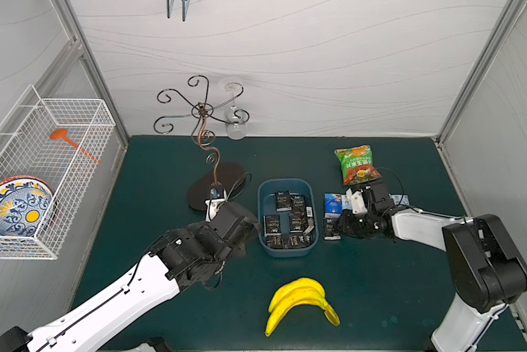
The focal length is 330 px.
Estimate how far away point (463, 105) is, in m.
1.123
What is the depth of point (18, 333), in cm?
41.0
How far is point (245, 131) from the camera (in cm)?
101.5
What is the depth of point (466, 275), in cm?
50.6
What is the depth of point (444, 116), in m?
1.219
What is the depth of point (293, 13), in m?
0.915
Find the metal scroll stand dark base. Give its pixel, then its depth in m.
(224, 181), 1.089 m
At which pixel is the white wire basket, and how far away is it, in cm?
(23, 190), 62.9 cm
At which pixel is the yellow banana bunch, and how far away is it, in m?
(304, 290), 0.821 m
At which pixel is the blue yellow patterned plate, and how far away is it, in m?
(19, 205), 0.637 m
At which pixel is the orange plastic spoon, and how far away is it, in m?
(61, 133), 0.811 m
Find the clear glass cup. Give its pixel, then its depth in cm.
(236, 129), 101.4 cm
